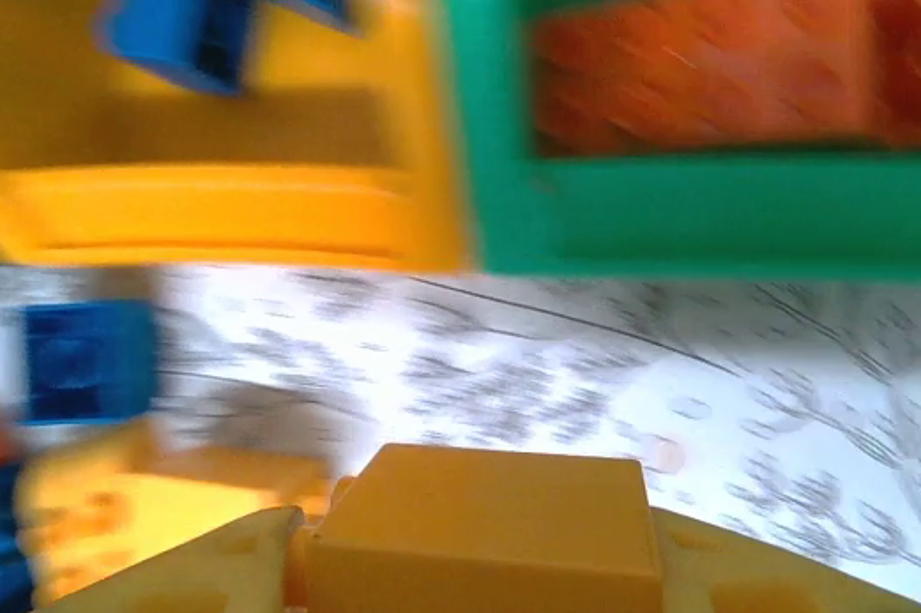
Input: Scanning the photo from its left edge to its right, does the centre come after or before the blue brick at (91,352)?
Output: After.
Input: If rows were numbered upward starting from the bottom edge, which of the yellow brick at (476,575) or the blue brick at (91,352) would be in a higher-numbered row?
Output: The blue brick.
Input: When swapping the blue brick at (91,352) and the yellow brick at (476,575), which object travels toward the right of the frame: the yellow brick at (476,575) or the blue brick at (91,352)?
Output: The blue brick.
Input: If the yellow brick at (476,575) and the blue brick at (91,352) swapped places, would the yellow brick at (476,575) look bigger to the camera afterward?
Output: No.
